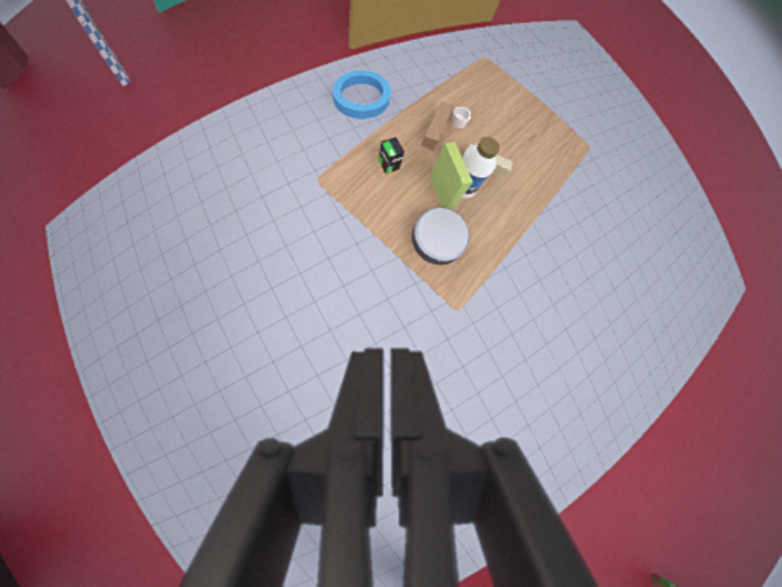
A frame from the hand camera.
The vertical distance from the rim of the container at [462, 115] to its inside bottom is 2.0 cm.
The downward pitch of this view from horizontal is 78 degrees.
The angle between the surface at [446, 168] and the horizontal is 89 degrees.
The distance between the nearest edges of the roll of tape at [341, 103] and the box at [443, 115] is 8.6 cm.
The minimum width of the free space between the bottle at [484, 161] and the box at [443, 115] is 5.4 cm.
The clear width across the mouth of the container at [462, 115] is 2.9 cm.
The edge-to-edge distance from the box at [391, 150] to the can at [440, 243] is 9.2 cm.
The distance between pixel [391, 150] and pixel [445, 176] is 8.9 cm.
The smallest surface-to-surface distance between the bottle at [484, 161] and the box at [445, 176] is 1.2 cm.
